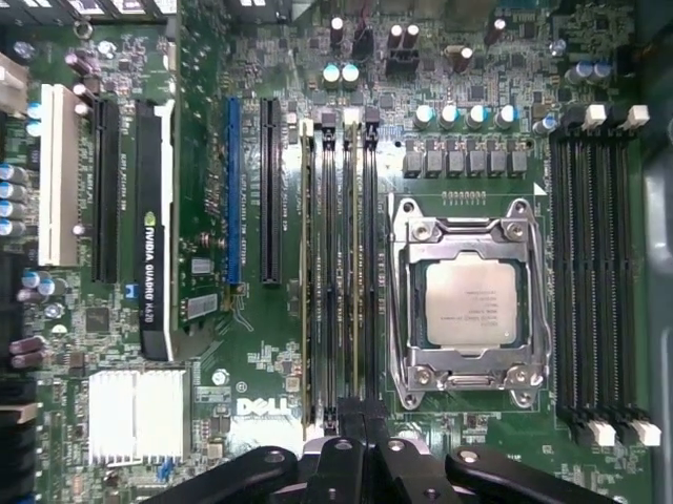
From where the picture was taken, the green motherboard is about 0.204m away.
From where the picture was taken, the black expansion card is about 0.137m away.
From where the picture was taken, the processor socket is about 0.198m away.
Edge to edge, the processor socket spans 0.044m.
